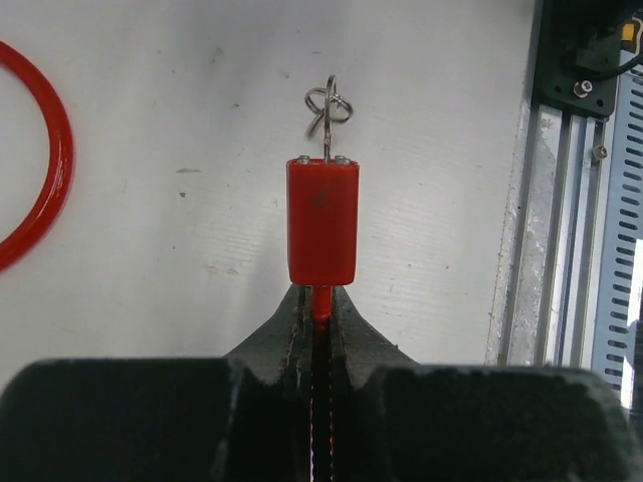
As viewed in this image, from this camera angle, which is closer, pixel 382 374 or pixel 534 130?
pixel 382 374

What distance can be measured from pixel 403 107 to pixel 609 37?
196 millimetres

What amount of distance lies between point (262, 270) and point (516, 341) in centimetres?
19.5

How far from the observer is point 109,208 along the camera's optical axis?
0.249m

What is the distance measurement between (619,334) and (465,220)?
15.7 cm

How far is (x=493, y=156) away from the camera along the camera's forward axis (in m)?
0.304

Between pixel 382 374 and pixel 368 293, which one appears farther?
pixel 368 293

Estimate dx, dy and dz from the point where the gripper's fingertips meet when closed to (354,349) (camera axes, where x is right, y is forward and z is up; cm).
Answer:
(0.7, -6.6, -0.4)

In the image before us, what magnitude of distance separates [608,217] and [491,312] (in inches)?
5.28

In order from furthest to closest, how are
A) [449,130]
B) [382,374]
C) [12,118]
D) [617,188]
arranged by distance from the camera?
[617,188] > [449,130] > [12,118] > [382,374]

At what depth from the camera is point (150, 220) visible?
253 mm

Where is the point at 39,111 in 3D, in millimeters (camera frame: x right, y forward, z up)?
(-180, 248, 85)

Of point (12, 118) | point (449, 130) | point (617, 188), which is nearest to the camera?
point (12, 118)

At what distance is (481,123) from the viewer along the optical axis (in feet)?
1.003

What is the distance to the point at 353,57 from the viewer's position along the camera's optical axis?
0.292 m

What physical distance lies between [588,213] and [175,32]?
34.2 cm

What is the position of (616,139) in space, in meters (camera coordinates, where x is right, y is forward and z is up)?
(0.249, 0.329, 0.090)

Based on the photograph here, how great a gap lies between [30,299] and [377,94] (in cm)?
26.7

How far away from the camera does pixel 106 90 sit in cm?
25.7

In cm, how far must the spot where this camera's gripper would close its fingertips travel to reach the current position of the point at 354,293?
12.5

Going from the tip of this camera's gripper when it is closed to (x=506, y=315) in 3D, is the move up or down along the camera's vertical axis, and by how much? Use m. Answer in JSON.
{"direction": "down", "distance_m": 0.035}

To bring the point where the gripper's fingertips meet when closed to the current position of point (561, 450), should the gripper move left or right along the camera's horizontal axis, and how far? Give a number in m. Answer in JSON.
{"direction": "right", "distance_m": 0.018}

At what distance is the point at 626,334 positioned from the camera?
309mm

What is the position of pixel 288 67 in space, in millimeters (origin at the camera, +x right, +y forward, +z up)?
(-24, 282, 128)

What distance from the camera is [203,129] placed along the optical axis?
26.6cm

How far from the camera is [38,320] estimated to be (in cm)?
23.5

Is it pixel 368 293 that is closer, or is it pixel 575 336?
pixel 368 293
